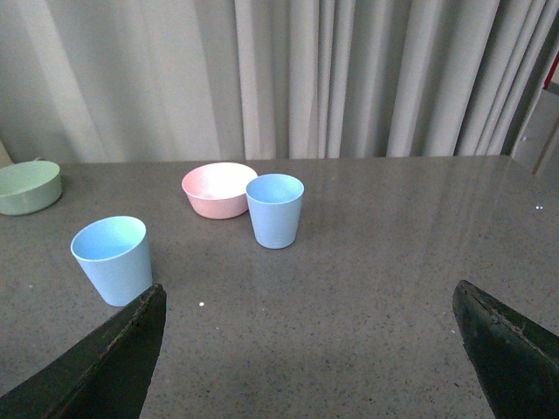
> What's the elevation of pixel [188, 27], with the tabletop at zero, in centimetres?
25.1 centimeters
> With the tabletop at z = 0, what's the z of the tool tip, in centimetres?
23.3 centimeters
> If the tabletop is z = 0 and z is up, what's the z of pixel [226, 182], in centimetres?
1.9 centimeters
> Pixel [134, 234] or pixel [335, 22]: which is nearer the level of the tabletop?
pixel [134, 234]
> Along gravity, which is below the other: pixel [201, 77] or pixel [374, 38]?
pixel [201, 77]
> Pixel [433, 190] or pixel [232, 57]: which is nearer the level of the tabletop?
pixel [433, 190]
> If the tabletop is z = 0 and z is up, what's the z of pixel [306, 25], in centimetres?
25.4 centimeters
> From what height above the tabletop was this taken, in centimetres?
30.7 centimeters
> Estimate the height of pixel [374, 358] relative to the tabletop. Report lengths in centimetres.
0.0 centimeters
